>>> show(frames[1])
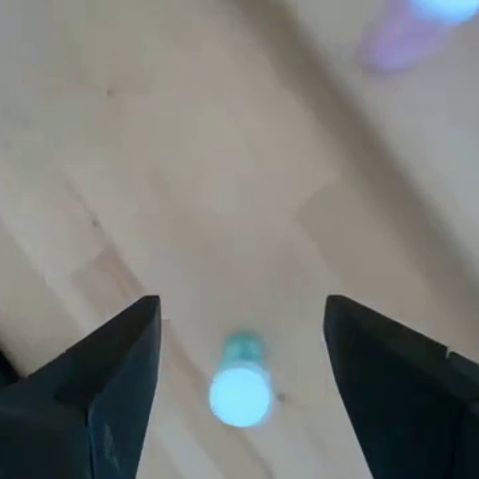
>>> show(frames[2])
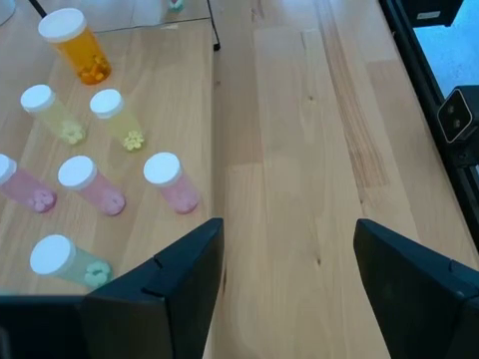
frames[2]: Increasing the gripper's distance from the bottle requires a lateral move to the right.
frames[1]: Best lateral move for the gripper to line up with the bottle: right.
